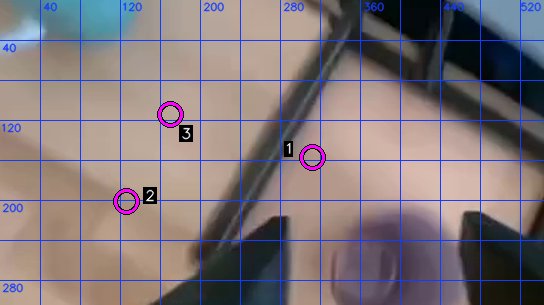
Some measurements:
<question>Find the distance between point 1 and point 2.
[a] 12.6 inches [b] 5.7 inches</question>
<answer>[b]</answer>
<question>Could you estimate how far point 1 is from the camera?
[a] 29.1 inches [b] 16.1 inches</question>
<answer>[b]</answer>
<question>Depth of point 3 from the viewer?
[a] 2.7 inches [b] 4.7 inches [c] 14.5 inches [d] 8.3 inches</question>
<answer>[c]</answer>
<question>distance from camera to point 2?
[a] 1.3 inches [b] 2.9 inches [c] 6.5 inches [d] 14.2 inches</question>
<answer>[d]</answer>
